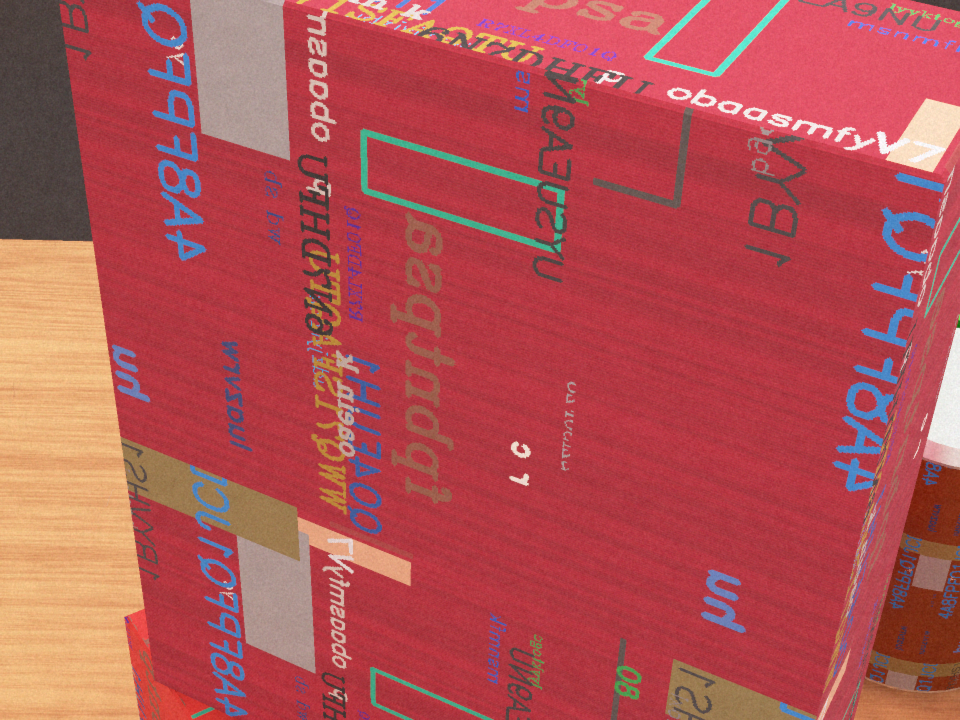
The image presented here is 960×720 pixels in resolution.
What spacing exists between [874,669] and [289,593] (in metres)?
0.257

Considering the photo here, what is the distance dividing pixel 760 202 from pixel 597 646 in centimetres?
11.6

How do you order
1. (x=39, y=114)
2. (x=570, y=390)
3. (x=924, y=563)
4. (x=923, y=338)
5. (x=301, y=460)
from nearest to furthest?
(x=923, y=338), (x=570, y=390), (x=301, y=460), (x=924, y=563), (x=39, y=114)

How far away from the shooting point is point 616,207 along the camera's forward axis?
268 millimetres

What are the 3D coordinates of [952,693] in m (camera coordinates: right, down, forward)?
(0.165, 0.117, 0.553)

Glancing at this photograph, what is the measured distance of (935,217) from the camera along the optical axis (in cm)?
24.1

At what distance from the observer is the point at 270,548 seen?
0.367m

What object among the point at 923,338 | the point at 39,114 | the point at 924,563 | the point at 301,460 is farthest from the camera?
the point at 39,114

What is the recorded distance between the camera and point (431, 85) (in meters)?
0.273

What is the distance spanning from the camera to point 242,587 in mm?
380

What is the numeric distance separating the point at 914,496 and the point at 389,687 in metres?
0.206

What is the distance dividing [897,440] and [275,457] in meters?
0.135

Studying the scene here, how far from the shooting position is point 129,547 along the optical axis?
599 millimetres

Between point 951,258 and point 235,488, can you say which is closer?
point 951,258

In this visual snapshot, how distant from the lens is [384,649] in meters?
0.366

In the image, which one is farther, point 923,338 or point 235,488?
point 235,488

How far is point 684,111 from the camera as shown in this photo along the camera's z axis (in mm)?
252

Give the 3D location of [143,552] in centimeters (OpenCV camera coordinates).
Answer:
(-8.4, 4.8, 39.3)

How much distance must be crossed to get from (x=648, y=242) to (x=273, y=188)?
78mm

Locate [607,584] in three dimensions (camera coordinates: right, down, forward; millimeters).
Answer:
(26, 45, 319)

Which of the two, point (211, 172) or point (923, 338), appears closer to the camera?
point (923, 338)

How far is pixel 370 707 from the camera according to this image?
38.1 centimetres

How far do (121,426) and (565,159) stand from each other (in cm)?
14.9
